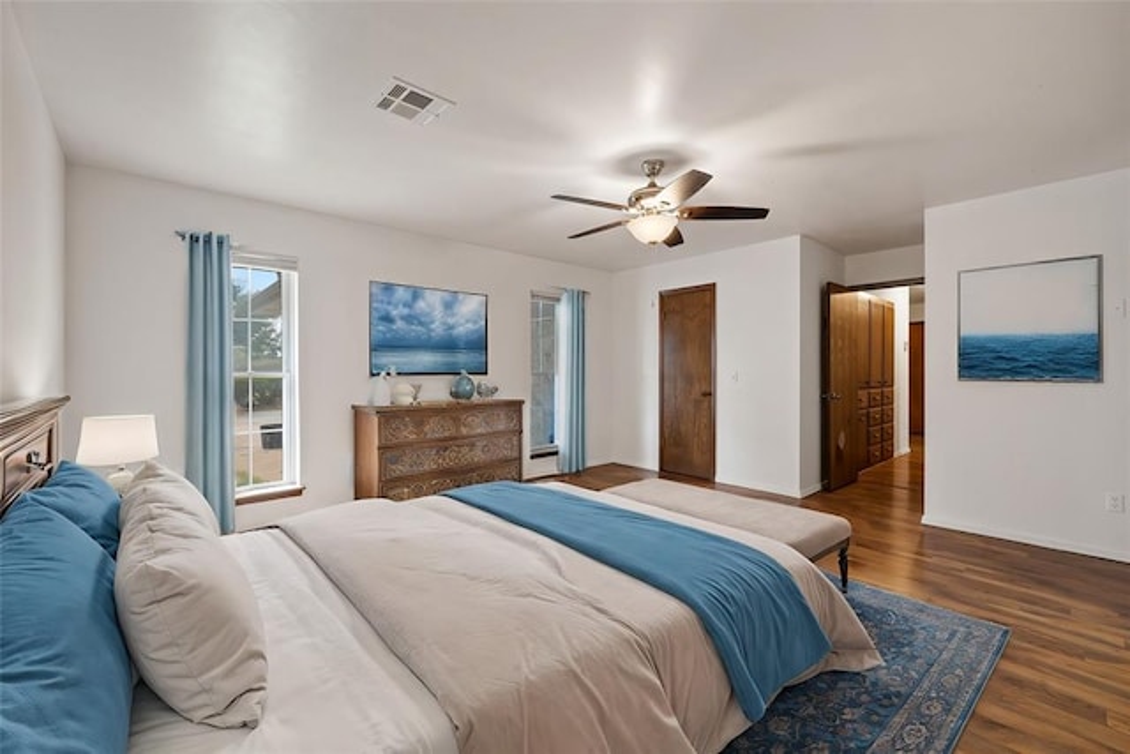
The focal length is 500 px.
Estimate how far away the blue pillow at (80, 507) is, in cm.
151.3
